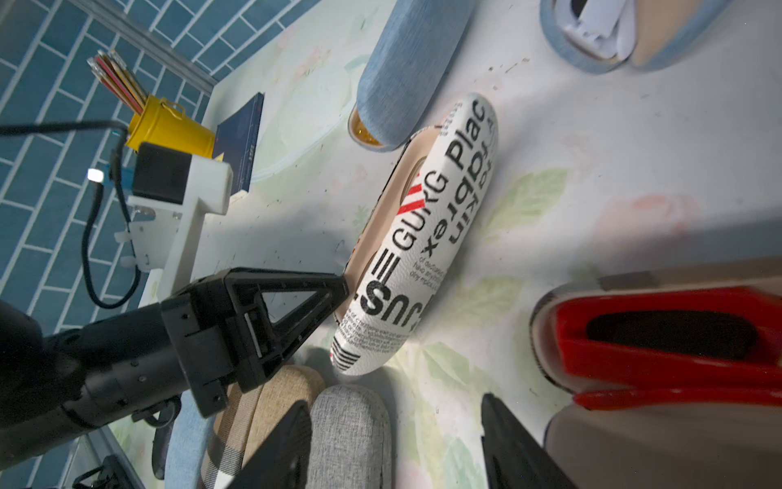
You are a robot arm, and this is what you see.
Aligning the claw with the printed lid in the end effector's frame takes 1.7 centimeters right and 3.1 centimeters up.
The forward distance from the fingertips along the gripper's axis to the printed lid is 6.8 centimeters.
